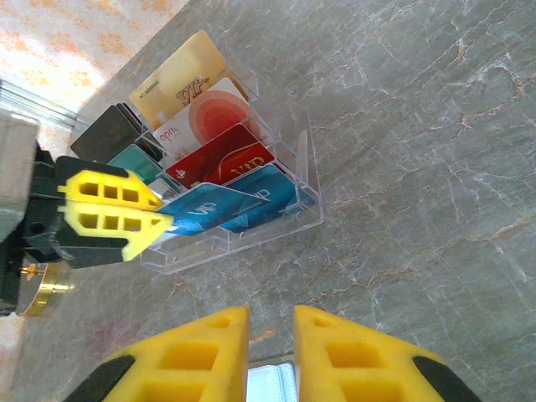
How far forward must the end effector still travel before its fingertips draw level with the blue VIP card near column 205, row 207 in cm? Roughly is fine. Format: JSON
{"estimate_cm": 13}
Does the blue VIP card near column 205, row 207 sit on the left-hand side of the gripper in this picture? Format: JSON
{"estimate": true}
